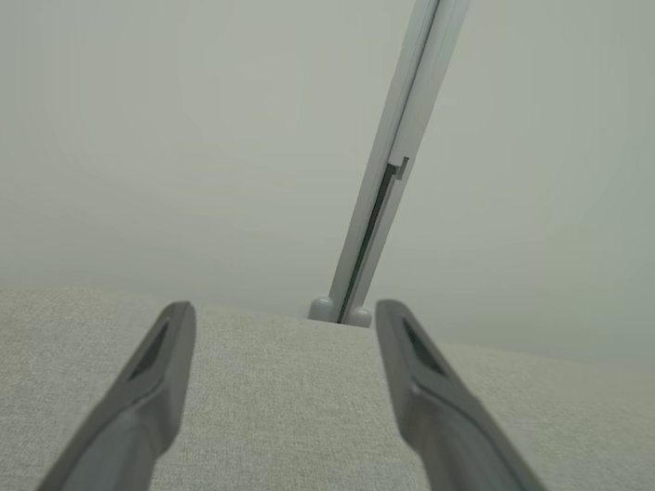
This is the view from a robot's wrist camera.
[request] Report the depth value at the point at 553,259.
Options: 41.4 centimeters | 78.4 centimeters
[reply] 78.4 centimeters
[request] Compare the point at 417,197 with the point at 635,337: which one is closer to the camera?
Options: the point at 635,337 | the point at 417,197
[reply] the point at 417,197
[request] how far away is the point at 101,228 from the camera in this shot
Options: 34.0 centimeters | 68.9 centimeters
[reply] 68.9 centimeters
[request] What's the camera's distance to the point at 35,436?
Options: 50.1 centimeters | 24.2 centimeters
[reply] 24.2 centimeters
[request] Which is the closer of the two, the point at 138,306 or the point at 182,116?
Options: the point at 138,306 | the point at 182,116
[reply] the point at 138,306
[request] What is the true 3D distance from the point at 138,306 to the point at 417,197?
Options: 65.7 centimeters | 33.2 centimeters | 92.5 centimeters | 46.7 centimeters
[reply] 46.7 centimeters
